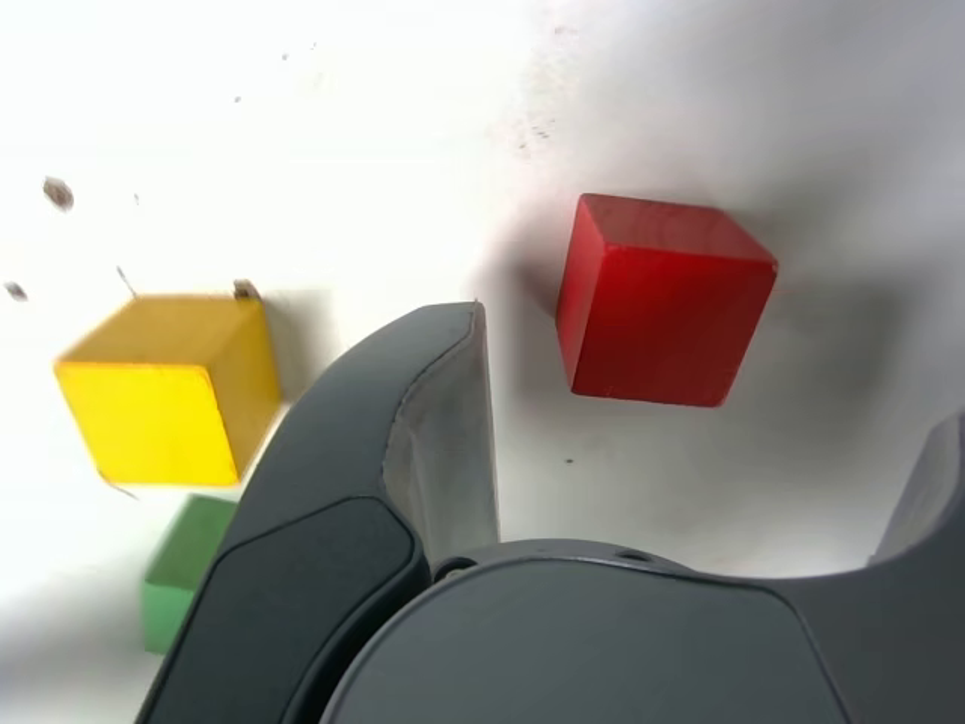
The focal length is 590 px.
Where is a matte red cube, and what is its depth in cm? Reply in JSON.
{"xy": [665, 290], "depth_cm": 13.3}
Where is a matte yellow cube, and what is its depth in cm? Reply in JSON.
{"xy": [169, 385], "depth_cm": 14.7}
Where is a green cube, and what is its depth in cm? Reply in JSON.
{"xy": [183, 558], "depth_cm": 19.9}
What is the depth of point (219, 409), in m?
0.152
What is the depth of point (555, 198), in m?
0.162
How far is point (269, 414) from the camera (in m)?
0.185
